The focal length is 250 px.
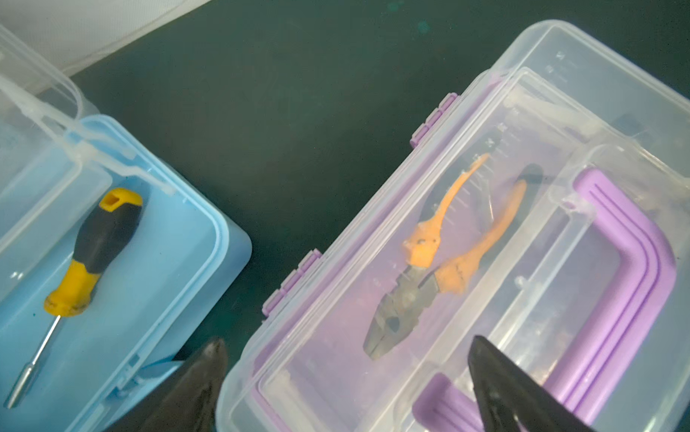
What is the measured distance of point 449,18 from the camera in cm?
26.9

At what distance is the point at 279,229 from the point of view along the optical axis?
235mm

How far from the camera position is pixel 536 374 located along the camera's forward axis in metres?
0.18

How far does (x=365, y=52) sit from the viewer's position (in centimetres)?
26.7

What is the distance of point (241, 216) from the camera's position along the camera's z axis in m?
0.24

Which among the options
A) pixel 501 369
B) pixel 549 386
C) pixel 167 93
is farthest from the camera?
pixel 167 93

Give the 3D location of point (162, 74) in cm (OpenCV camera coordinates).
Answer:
(-20.1, -14.6, 27.6)

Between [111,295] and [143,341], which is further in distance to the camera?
[111,295]

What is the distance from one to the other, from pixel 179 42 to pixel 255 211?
0.21 meters

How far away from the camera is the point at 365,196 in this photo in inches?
9.35

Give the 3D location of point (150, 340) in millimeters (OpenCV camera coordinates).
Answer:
(-120, 72, 158)

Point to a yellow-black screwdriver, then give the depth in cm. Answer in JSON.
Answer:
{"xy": [88, 258], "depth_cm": 21.4}

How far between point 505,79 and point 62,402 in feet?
1.35

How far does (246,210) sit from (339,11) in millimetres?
234

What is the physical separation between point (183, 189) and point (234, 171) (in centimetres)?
7.5

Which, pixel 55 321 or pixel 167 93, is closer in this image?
pixel 55 321

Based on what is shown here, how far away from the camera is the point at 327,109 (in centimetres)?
25.8

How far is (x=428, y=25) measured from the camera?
0.27m
